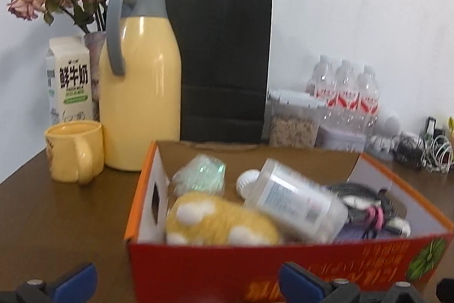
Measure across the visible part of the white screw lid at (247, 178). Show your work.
Actual size ≈ 3.8 cm
Endpoints: (239, 195), (252, 169)
Size in the image = √((252 - 239)² + (195 - 169)²) = 29 px
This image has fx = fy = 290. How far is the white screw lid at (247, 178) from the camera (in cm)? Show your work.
Distance from the camera = focal length × actual size / size in the image = 290 × 3.8 / 29 = 38.0 cm
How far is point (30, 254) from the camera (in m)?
0.269
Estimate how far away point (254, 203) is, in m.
0.230
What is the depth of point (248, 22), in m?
0.467
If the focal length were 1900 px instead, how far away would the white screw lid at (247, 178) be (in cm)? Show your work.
Distance from the camera = focal length × actual size / size in the image = 1900 × 3.8 / 29 = 249.0 cm
